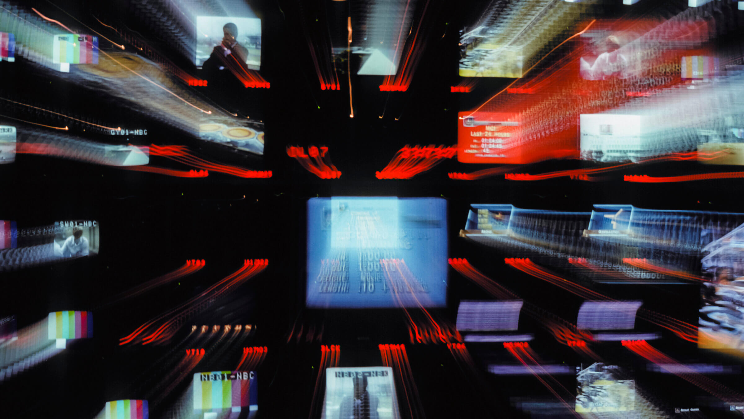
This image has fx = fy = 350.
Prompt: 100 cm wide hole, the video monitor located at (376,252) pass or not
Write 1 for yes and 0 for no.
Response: 1

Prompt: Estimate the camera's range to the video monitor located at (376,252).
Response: About 105.2 cm

